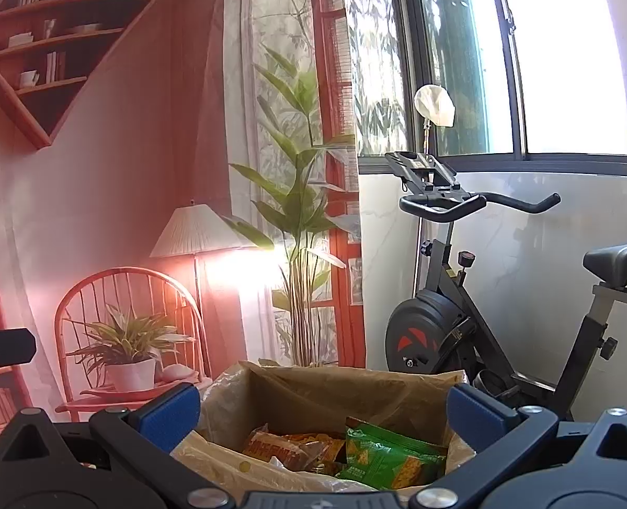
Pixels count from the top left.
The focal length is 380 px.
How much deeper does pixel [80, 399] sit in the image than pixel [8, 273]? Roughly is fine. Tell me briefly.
Behind pixel [8, 273], at a greater camera distance, sits pixel [80, 399], by 0.12 m.

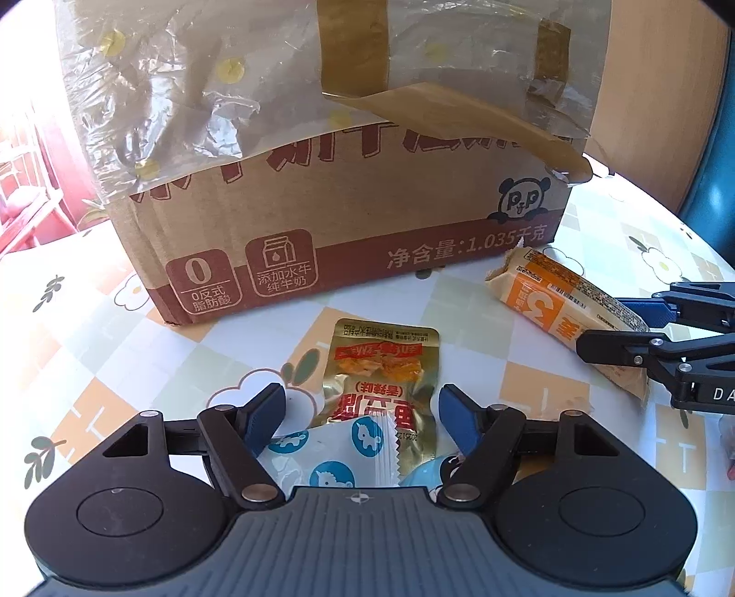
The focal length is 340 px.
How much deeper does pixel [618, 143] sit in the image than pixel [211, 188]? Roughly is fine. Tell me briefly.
Behind pixel [211, 188], at a greater camera distance, sits pixel [618, 143], by 0.30 m.

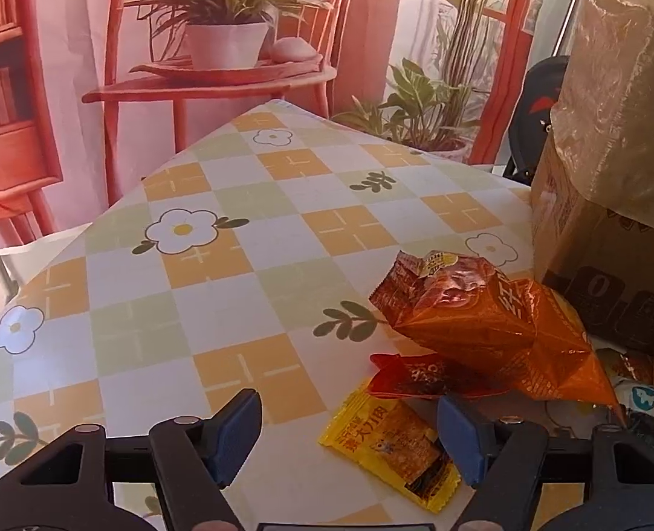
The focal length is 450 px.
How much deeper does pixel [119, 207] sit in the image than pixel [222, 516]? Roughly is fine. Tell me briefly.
Behind pixel [222, 516], at a greater camera distance, sits pixel [119, 207], by 0.29 m.

